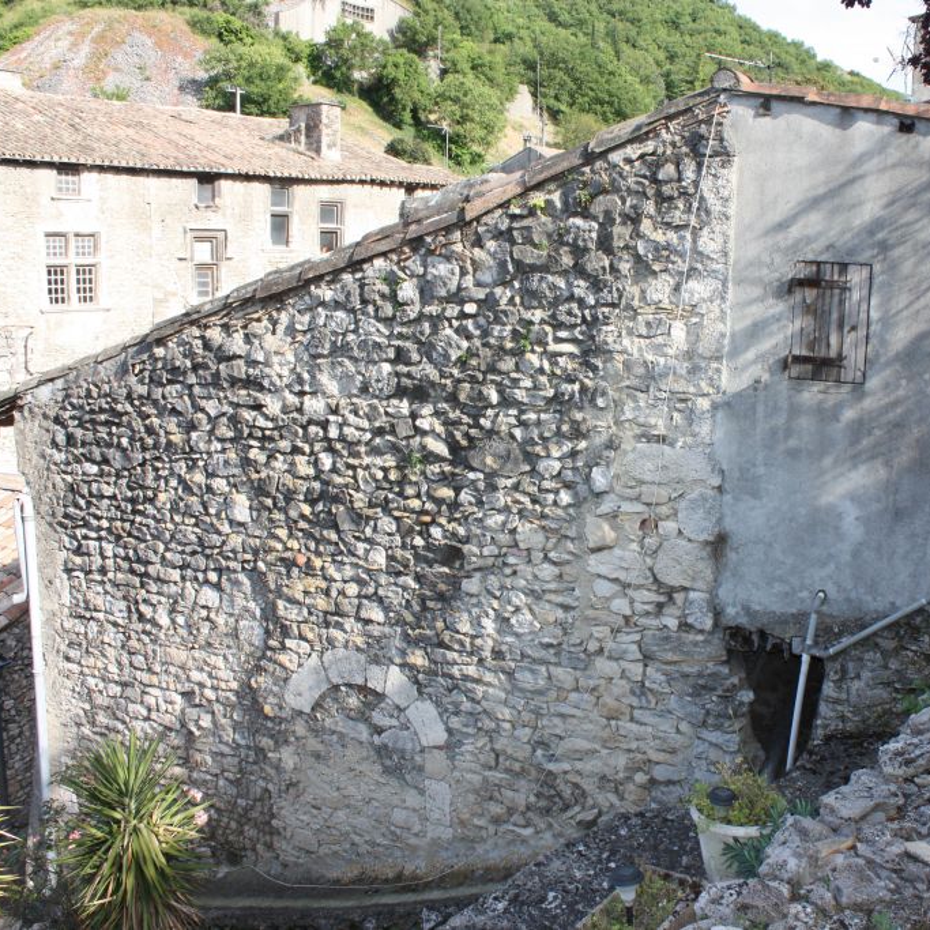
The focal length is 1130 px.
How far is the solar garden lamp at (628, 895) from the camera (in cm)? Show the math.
Edges: (637, 865), (626, 924)
True span ~ 31.4 cm
Span in pixels = sqrt((637 - 626)**2 + (924 - 865)**2) = 60 px
Depth = focal length * true span / span in pixels = 1130 * 31.4 / 60 = 591.4 cm
